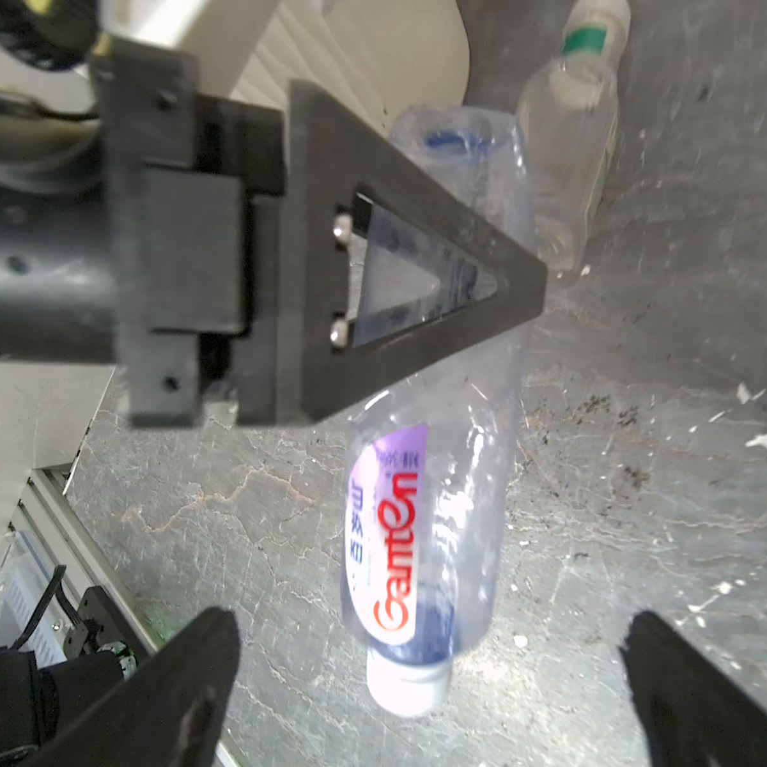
pre-approach end effector alignment for the green label located at [587, 38]:
Right by 10.0 cm, up by 14.7 cm
forward gap from the gripper tips along the gripper's pointing direction to the green label located at [587, 38]:
26.2 cm
